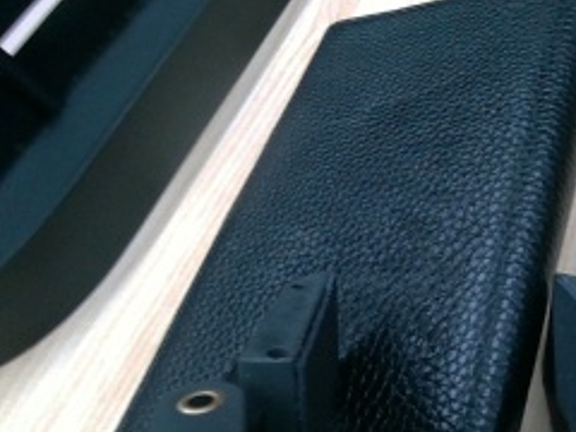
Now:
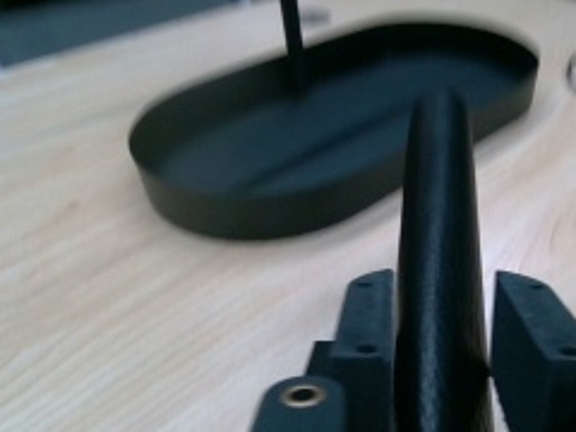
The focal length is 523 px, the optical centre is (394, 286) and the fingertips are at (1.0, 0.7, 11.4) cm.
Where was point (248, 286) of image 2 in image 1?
[19, 421]
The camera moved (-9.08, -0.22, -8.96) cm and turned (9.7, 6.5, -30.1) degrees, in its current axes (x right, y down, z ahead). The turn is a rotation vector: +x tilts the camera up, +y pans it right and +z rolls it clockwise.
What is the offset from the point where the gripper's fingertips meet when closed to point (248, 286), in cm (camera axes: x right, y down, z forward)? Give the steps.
In image 1: (19, 421)
Lens distortion: small
Without the rotation = (19, 421) rotated by (-9.7, -6.5, 30.1) degrees = (-134, 279)
Parallax in x = -134 - 248 = -382 px
Pixels from centre = -134 - 394 = -528 px
Depth = (focal length * move right - pixels from centre * move ahead) / parallax = (523 * (-9.08) - (-528) * (-8.96)) / (-382) = (-4748.84 - 4730.88) / (-382) = -9479.72 / (-382) = 24.8 cm
Right of the camera = (x - centre x) * depth / focal length = (248 - 394) * 24.8 / 523 = -6.9 cm
Down from the camera = (y - centre y) * depth / focal length = (286 - 286) * 24.8 / 523 = 0.0 cm
From the fingertips = (right, down, depth) - fingertips = (-6.9, 0.0, 24.8) - (1.0, 0.7, 11.4) = (-7.9, -0.7, 13.4) cm
Between the fingers? no
